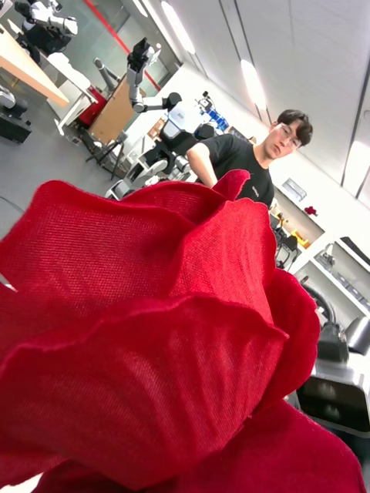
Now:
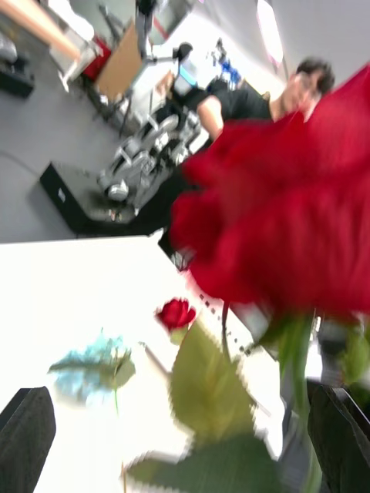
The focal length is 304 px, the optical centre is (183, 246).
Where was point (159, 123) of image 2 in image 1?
[149, 165]
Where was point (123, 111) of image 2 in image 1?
[116, 154]
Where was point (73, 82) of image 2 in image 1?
[68, 127]
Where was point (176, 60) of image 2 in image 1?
[165, 108]
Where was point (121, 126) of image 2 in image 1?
[113, 168]
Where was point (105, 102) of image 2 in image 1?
[99, 145]
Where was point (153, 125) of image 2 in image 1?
[143, 166]
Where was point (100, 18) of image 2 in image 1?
[96, 72]
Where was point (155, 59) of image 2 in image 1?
[145, 107]
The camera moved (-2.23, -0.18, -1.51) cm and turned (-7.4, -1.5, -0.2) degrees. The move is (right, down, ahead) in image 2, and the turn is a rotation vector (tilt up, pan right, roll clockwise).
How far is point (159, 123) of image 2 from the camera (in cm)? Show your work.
In image 1: (149, 165)
Lens distortion: small
Without the rotation = (149, 165) rotated by (7.4, 1.5, 0.2) degrees = (156, 121)
Shift in x = 156 − 159 = -3 px, too small to triangulate
Depth by eye ≈ 215.4 cm
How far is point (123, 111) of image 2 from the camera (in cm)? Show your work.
In image 1: (116, 154)
Lens distortion: small
Without the rotation = (116, 154) rotated by (7.4, 1.5, 0.2) degrees = (122, 110)
Shift in x = 122 − 123 = -1 px, too small to triangulate
Depth by eye ≈ 475.8 cm
